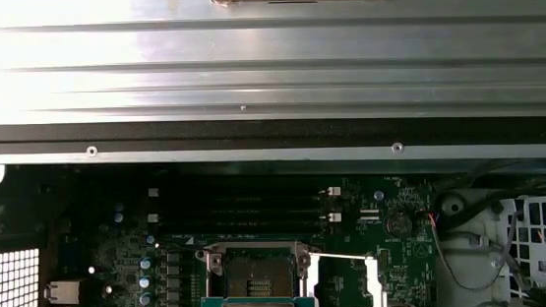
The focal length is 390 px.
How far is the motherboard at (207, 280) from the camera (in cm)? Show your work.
True size ≈ 30.2 cm
Opposite edges: (57, 278), (435, 284)
Apparent size = √((435 − 57)² + (284 − 278)²) = 378 px
Distance = focal length × true size ÷ apparent size = 390 × 30.2 ÷ 378 = 31.2 cm
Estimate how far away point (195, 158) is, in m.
0.176
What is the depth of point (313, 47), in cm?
35.0
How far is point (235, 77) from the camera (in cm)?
35.1
